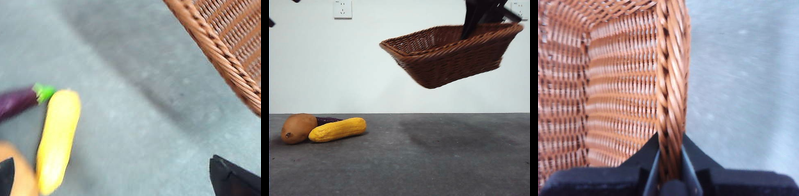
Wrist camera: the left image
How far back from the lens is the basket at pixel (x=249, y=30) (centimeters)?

37.4 centimeters

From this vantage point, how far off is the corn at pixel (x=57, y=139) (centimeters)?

34.5 centimeters

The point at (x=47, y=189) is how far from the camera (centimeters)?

32.3 centimeters

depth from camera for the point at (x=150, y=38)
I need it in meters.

0.534 meters

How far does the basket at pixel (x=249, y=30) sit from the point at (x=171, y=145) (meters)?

0.182 meters

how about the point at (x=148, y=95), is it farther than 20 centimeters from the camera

Yes

